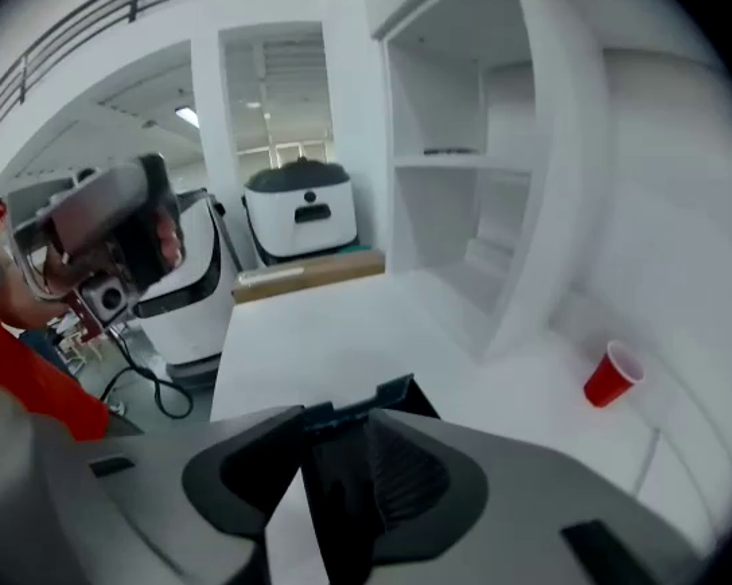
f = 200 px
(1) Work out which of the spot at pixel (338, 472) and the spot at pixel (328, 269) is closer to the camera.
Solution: Should be the spot at pixel (338, 472).
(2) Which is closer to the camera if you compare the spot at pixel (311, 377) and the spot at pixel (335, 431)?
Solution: The closer one is the spot at pixel (335, 431).
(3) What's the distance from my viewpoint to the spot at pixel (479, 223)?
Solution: I'd estimate 45 centimetres.
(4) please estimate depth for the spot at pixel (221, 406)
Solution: The spot at pixel (221, 406) sits about 20 centimetres away.
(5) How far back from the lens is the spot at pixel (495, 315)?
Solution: Roughly 23 centimetres from the viewpoint.
